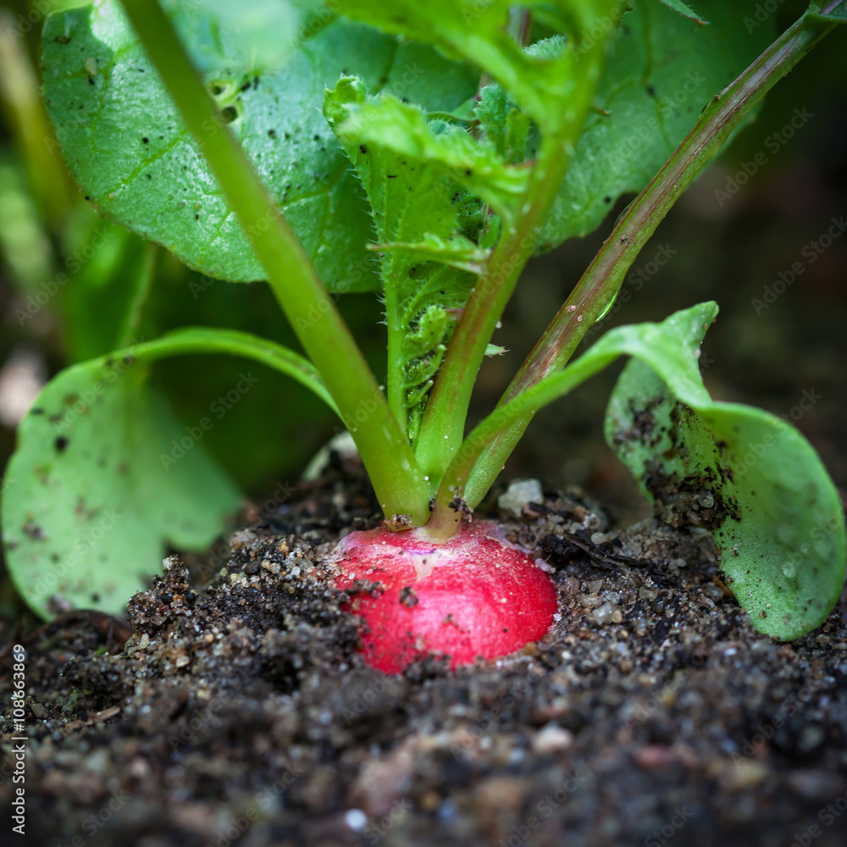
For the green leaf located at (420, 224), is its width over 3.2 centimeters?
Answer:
nope
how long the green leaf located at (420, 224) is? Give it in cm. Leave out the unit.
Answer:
3.8
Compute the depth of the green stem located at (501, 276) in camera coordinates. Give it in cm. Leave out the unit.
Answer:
12.9
